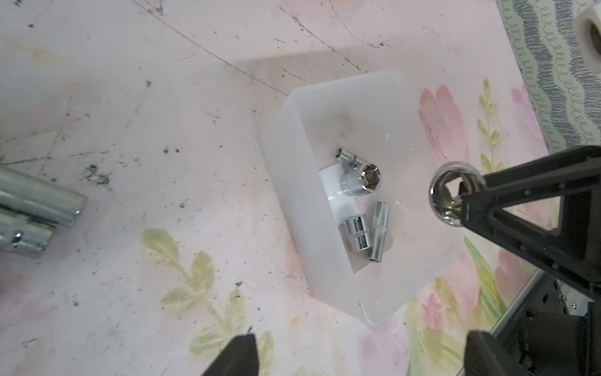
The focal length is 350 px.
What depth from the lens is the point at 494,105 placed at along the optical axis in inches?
17.77

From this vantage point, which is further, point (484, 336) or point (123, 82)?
point (123, 82)

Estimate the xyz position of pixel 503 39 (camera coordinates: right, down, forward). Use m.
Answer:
(0.322, -0.221, 0.495)

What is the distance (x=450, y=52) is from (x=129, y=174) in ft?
1.255

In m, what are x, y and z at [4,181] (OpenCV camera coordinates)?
(-0.139, -0.005, 0.197)

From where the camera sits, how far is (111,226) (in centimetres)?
22.7

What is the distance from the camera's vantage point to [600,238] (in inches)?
5.59

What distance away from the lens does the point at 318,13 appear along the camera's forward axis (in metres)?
0.322

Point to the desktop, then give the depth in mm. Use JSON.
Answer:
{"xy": [110, 67], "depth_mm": 237}

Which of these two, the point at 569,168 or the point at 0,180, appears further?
the point at 0,180

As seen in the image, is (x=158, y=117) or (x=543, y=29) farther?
(x=543, y=29)

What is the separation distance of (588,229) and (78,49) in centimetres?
30.3

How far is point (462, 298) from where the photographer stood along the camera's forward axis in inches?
14.22

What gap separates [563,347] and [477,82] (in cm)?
30.9

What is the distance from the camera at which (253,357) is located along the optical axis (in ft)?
0.331

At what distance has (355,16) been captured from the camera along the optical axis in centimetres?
34.6

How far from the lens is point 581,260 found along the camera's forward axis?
0.491ft

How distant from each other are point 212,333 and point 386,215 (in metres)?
0.158
